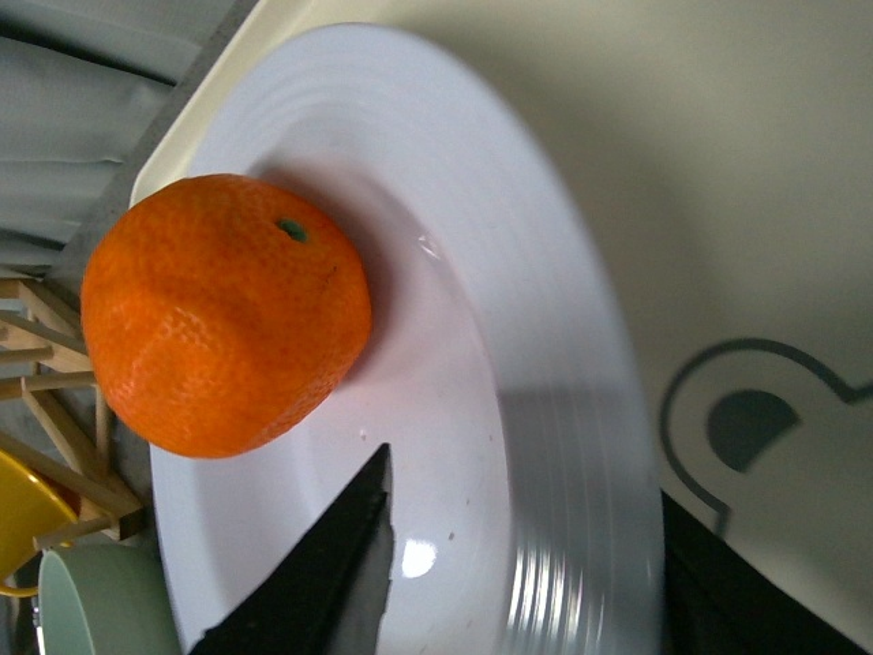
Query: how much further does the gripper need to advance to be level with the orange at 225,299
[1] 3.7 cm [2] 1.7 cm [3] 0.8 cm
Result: [1] 3.7 cm
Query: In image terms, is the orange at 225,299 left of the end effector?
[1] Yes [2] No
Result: [1] Yes
